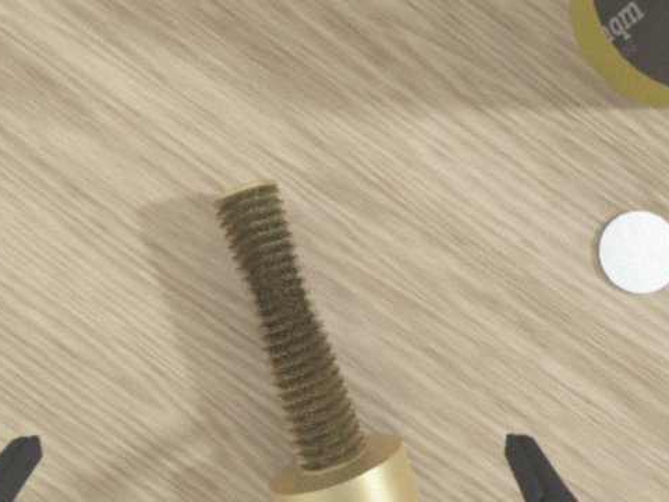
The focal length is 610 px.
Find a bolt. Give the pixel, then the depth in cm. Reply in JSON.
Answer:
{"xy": [305, 366], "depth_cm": 16.1}

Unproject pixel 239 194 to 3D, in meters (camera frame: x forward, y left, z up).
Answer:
(0.161, 0.025, 0.015)

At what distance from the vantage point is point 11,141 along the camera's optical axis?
0.608ft

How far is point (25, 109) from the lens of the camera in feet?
0.611

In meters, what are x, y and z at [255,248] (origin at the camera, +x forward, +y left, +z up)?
(0.161, 0.021, 0.001)

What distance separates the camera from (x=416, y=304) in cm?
18.9

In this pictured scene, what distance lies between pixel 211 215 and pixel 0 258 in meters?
0.065

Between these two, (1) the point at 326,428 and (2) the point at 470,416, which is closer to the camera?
(1) the point at 326,428

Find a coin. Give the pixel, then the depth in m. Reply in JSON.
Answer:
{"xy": [639, 251], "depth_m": 0.192}

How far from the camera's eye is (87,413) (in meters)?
0.182

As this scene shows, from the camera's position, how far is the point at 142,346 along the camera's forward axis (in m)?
0.184

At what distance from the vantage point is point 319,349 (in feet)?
0.535

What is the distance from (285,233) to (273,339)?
0.094ft

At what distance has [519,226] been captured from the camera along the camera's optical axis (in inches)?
7.59

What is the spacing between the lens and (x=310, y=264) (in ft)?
0.617

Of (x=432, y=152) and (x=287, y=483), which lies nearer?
(x=287, y=483)

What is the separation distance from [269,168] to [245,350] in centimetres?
5.7

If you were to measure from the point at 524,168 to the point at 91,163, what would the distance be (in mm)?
135
